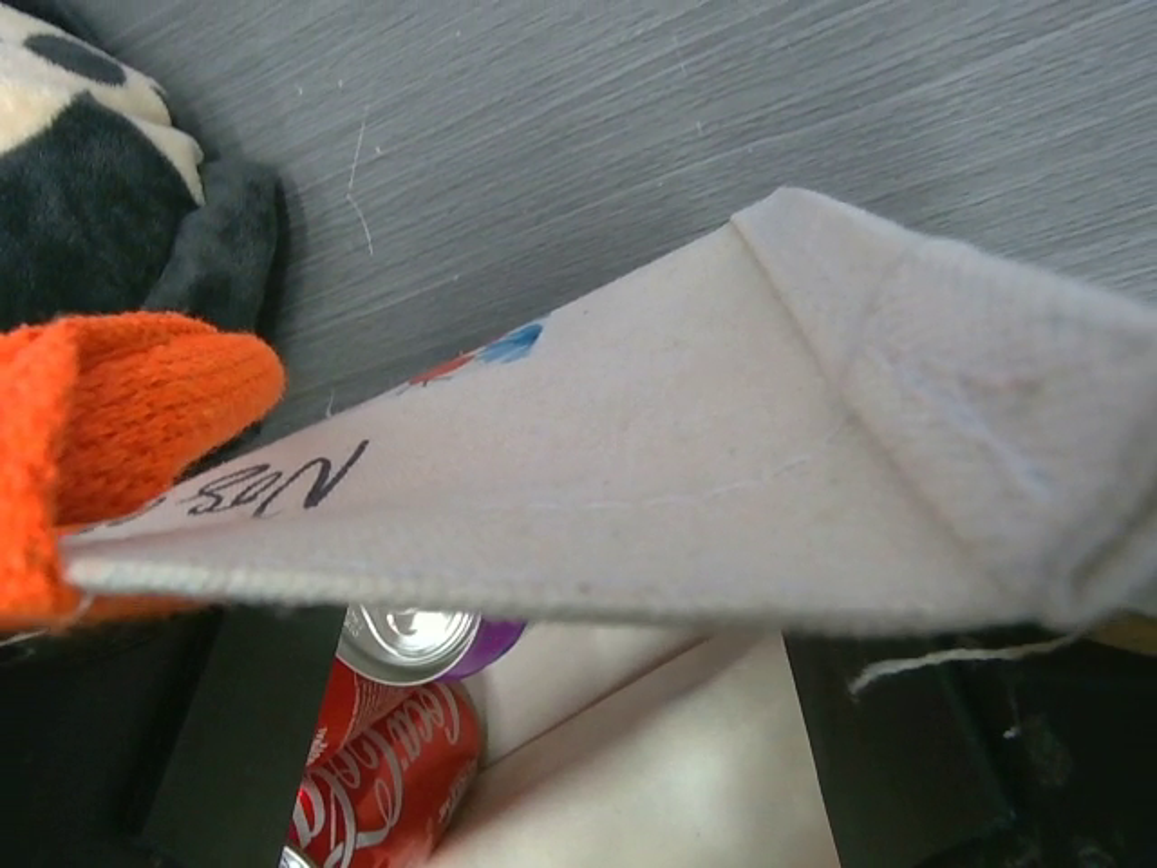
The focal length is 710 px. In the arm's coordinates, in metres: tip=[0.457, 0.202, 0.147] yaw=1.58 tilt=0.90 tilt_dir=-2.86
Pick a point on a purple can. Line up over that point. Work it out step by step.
Purple can: pixel (496, 637)
Going straight down, the gripper lands at: (671, 483)
Gap right in the image ~ -0.027 m
Gap up in the image ~ -0.034 m
Image right, in the arm's axes = (cos(yaw), sin(yaw)) = (cos(1.58), sin(1.58)) = (-0.009, 1.000)
Image up, in the arm's axes = (-sin(yaw), cos(yaw)) = (-1.000, -0.009)
Move = gap right * image right + gap up * image up = -0.027 * (-0.009, 1.000) + (-0.034) * (-1.000, -0.009) = (0.034, -0.027) m
Goal = tip + move = (0.457, 0.202) + (0.034, -0.027) = (0.491, 0.175) m
Length of the move = sqrt(0.034**2 + (-0.027)**2) = 0.043 m
Lined up before the move (within 0.02 m)? 0.043 >= 0.02, so no
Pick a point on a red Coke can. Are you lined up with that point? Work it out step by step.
Red Coke can: pixel (375, 805)
Going straight down, the gripper lands at: (671, 483)
Gap right in the image ~ -0.086 m
Gap up in the image ~ -0.104 m
Image right, in the arm's axes = (cos(yaw), sin(yaw)) = (cos(1.58), sin(1.58)) = (-0.009, 1.000)
Image up, in the arm's axes = (-sin(yaw), cos(yaw)) = (-1.000, -0.009)
Move = gap right * image right + gap up * image up = -0.086 * (-0.009, 1.000) + (-0.104) * (-1.000, -0.009) = (0.105, -0.085) m
Goal = tip + move = (0.457, 0.202) + (0.105, -0.085) = (0.562, 0.117) m
Length of the move = sqrt(0.105**2 + (-0.085)**2) = 0.135 m
Lined up (within 0.02 m)? 0.135 >= 0.02, so no
